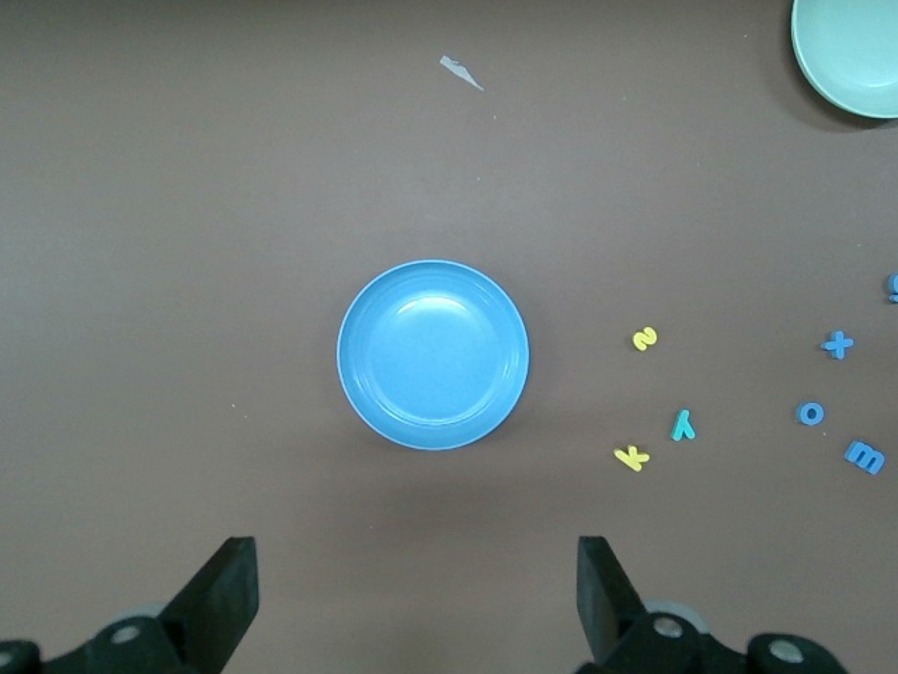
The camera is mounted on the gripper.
From the fingertips, how far forward (along the gripper axis) is the blue plate seen at (431, 344)?
Options: 19 cm | 90 cm | 42 cm
42 cm
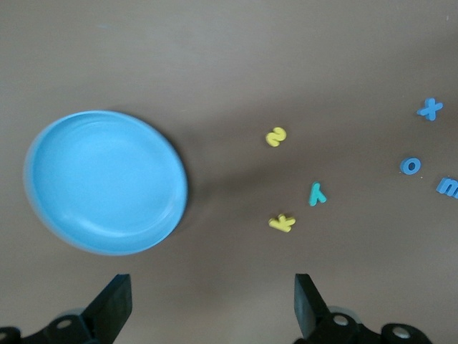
From the fingertips, how far forward (along the gripper axis) is the blue plate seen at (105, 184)?
Options: 21 cm | 11 cm
21 cm
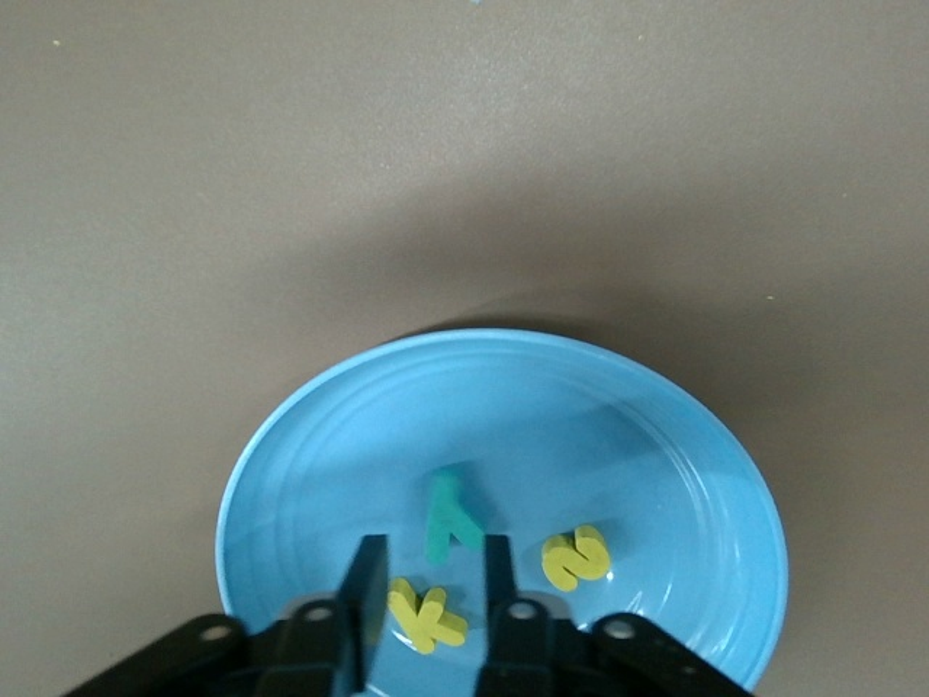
From the fingertips, how far forward (along the gripper axis) is the blue plate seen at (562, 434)?
Options: 5 cm | 7 cm | 2 cm | 3 cm
3 cm
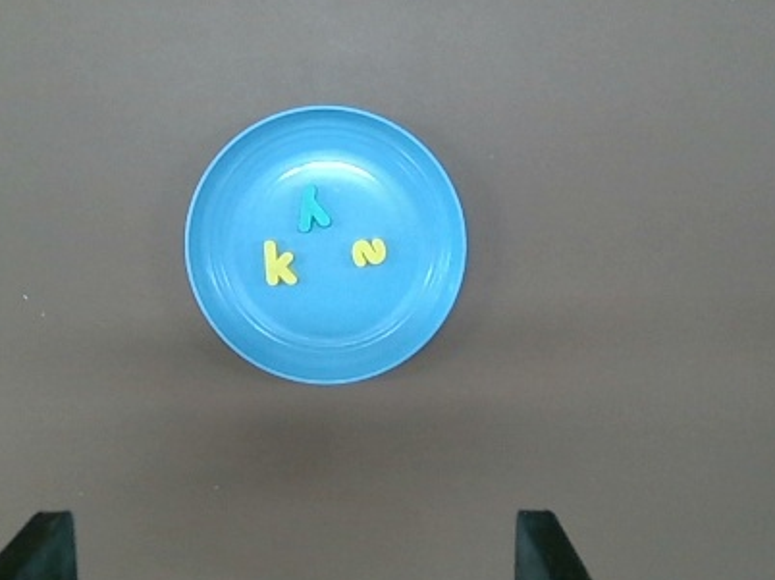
From the fingertips, how far forward (along the gripper axis) is the blue plate seen at (324, 226)?
Options: 21 cm | 38 cm | 70 cm | 128 cm
38 cm
